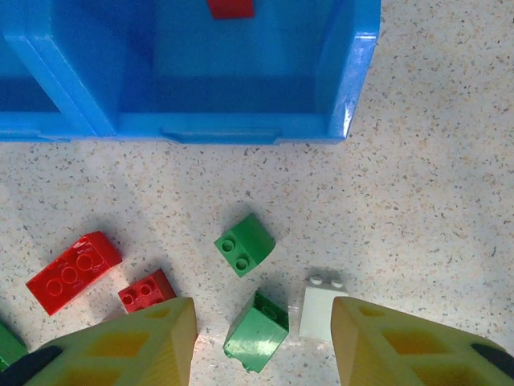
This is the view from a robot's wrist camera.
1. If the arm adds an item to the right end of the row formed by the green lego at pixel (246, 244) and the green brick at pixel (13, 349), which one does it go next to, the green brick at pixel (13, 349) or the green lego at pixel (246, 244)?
The green lego.
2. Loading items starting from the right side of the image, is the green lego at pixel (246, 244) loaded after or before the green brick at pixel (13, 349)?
Before.
